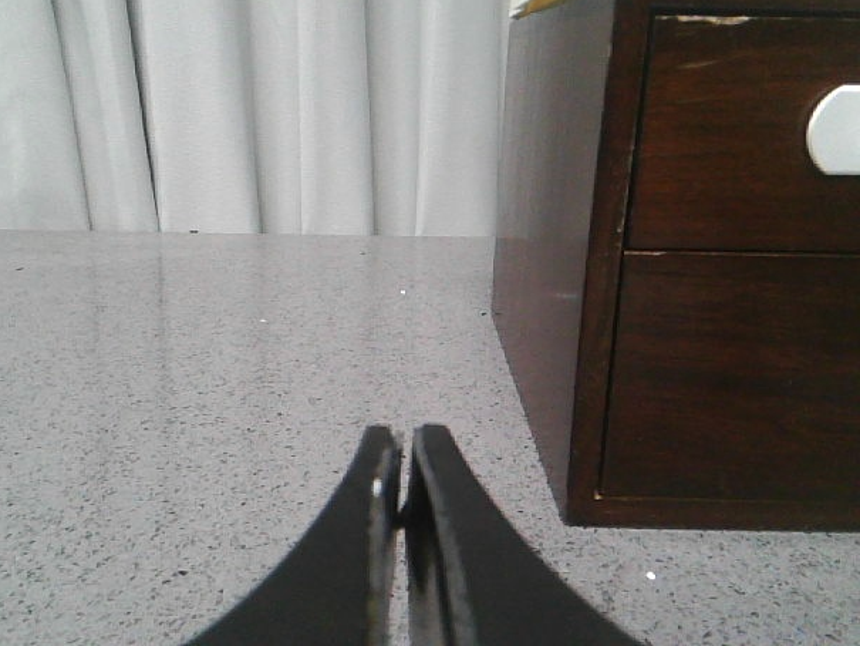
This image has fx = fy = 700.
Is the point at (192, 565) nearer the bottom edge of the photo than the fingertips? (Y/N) Y
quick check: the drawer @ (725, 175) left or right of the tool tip right
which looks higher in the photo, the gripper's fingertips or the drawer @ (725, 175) the drawer @ (725, 175)
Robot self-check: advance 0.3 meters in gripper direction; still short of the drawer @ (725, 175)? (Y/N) N
